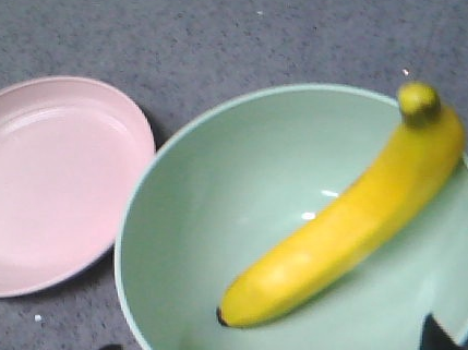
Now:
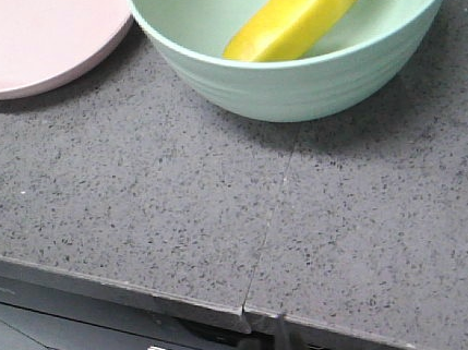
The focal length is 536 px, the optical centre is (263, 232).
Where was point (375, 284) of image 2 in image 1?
out of view
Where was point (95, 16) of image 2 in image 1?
[102, 188]
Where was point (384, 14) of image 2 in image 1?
[403, 252]
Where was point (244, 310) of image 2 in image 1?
out of view
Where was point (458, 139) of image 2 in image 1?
out of view
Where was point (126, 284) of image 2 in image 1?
out of view
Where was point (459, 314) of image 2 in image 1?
out of view
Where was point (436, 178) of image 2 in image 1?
out of view
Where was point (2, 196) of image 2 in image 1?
out of view
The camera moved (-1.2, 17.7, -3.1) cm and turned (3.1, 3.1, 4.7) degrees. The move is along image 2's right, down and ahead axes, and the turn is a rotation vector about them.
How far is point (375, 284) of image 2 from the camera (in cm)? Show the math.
Match in image 1: out of view, so can't triangulate
Depth by eye ≈ 31.0 cm
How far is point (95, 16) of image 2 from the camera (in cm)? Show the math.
Match in image 1: (102, 188)
Lens distortion: small
Corrected for the turn = (102, 188) rotated by (-3.1, -3.1, -4.7) degrees = (68, 231)
Shift in y = 231 - 16 = 215 px
Pixels from centre = 231 - 232 = -1 px
Depth = (focal length × move down - pixels from centre × move ahead) / shift = (536 × 17.7 - (-1) × (-3.1)) / 215 = (9487.2 - 3.1) / 215 = 9484.1 / 215 = 44.1 cm
